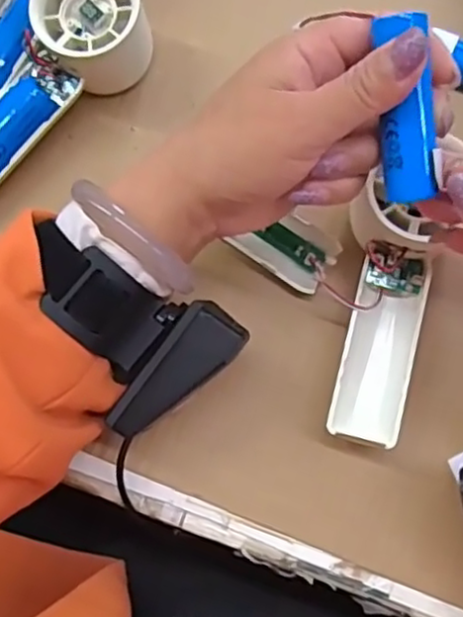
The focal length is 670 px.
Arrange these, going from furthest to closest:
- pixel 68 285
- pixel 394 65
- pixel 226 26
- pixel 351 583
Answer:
pixel 226 26 → pixel 351 583 → pixel 68 285 → pixel 394 65

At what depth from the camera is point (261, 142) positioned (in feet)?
0.855

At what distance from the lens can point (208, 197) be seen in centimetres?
27.1

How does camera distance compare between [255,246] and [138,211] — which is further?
[255,246]

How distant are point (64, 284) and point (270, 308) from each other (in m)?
0.126

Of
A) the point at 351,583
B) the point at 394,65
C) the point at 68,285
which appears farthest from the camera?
the point at 351,583

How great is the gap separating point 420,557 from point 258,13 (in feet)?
1.054

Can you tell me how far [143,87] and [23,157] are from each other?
0.082 meters

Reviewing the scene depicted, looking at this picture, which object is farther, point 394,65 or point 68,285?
point 68,285

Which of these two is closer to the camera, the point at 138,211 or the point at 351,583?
the point at 138,211

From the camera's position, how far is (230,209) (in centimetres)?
27.8

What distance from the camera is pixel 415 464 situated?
337 mm

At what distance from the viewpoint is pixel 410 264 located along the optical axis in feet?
1.112

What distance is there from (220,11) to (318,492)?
0.940ft

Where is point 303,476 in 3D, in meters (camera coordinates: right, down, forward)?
(0.036, 0.084, 0.341)

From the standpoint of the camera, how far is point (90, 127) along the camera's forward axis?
1.248ft

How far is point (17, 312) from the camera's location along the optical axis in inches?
10.67

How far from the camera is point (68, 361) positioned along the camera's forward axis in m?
0.283

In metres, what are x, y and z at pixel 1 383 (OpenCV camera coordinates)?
(-0.093, 0.030, 0.271)

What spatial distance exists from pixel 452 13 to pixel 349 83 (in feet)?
0.649

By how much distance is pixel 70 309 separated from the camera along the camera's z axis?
27.4 cm

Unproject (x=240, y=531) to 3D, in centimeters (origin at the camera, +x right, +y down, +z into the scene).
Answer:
(0.5, 10.9, 33.4)

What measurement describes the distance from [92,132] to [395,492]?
25.4 cm
